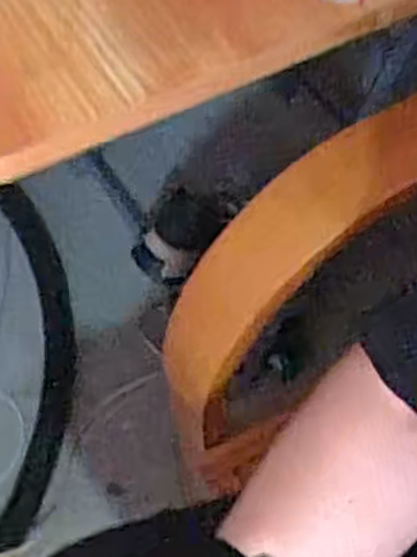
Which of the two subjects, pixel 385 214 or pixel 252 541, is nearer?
pixel 252 541

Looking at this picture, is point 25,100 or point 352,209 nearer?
point 25,100

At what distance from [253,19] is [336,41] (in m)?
0.05

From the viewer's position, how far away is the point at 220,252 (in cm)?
58.0

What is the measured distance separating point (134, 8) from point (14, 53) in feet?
0.24

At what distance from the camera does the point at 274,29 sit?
0.48m

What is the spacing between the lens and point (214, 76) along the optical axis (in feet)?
1.51

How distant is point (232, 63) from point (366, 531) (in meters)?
0.25

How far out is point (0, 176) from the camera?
17.27 inches

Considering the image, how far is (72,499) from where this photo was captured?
3.251 ft

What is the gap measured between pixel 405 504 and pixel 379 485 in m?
0.02

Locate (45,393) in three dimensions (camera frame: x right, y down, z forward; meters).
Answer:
(-0.222, 0.158, 1.137)

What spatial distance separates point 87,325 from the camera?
46.85 inches

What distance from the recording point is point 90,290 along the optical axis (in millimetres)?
1173

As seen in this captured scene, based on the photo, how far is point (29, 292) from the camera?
1.13 meters

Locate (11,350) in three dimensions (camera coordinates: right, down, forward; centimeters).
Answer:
(-26.8, 9.9, 114.1)

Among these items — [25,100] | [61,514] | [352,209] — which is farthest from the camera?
[61,514]

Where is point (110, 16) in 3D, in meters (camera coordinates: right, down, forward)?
(-0.056, -0.149, 0.494)

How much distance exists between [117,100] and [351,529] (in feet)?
0.81

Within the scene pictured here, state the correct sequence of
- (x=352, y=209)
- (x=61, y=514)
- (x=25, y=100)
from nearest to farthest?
1. (x=25, y=100)
2. (x=352, y=209)
3. (x=61, y=514)

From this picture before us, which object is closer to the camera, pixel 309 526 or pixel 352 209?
pixel 309 526

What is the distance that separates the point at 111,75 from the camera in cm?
46.2

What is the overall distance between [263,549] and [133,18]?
303 millimetres
